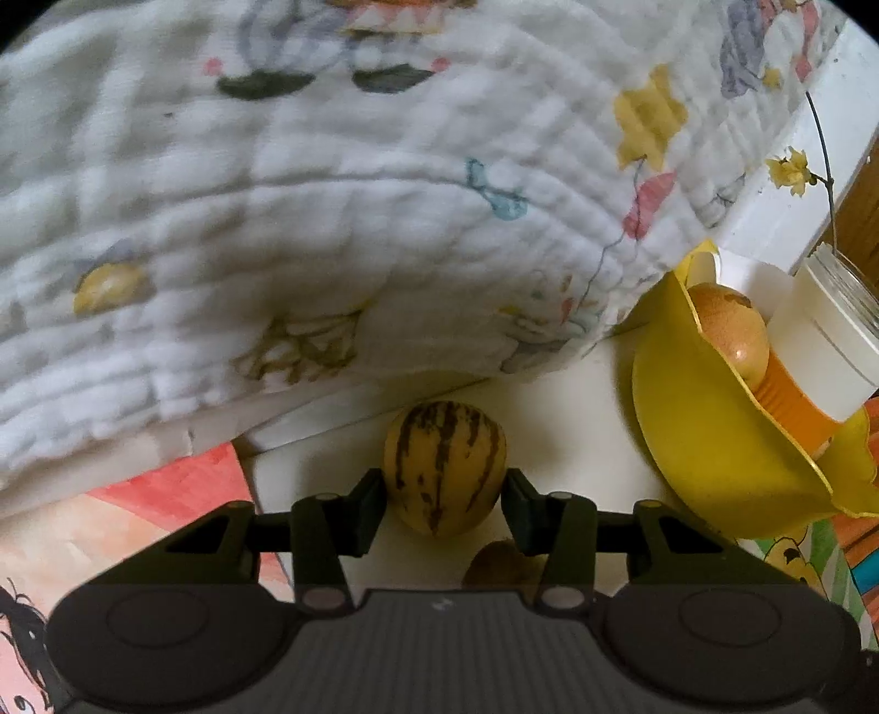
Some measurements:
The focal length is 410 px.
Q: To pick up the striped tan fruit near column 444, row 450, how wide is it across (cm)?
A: 4.3 cm
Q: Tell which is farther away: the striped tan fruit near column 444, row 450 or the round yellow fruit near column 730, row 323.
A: the round yellow fruit
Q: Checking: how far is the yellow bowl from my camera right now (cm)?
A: 15.8 cm
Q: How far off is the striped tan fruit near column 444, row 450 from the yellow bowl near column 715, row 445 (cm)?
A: 13.0 cm
